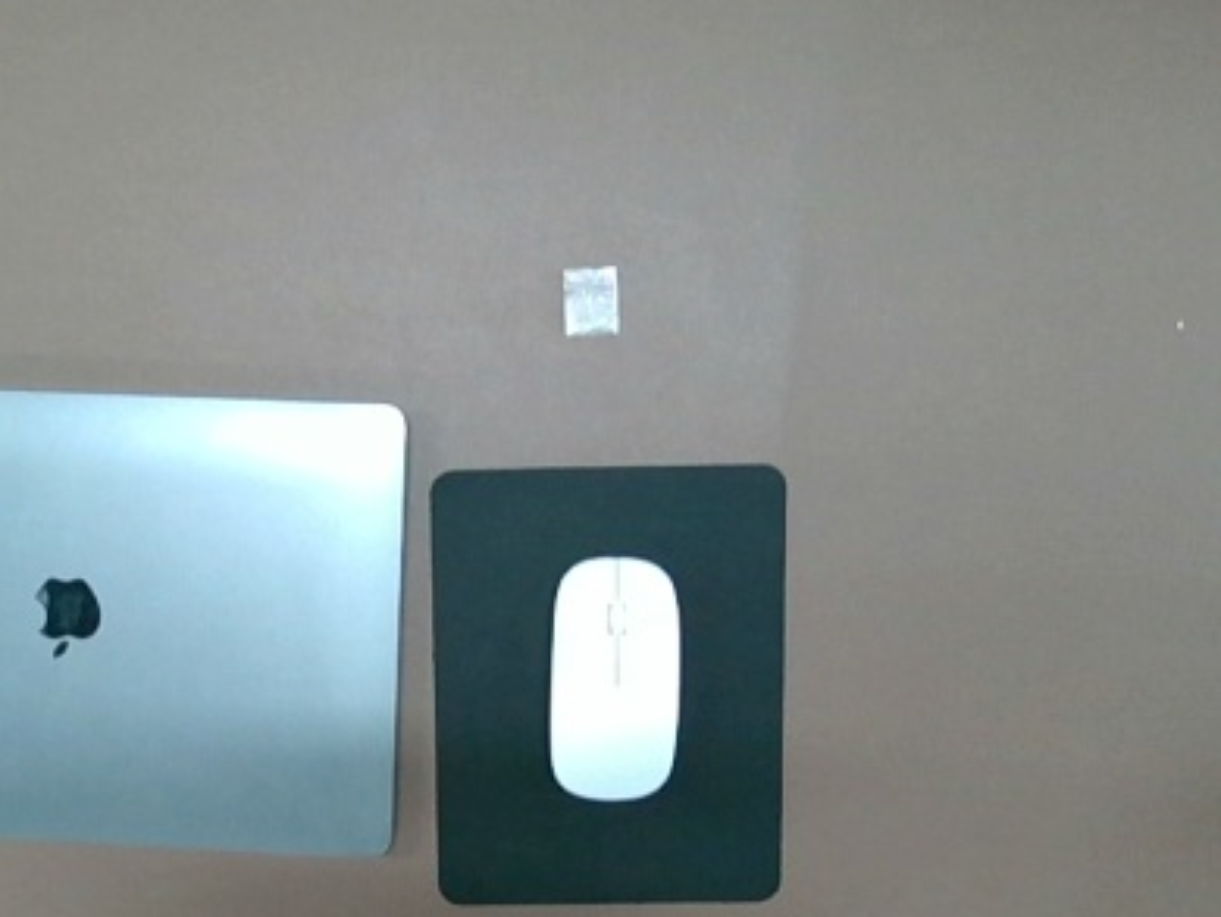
A grasp on the white mouse at [615, 677] requires a jaw opening of about 5.9cm.
The distance from the camera to the laptop at [57, 614] is 56.1cm.
The estimated length of the white mouse at [615, 677] is 11.4cm.
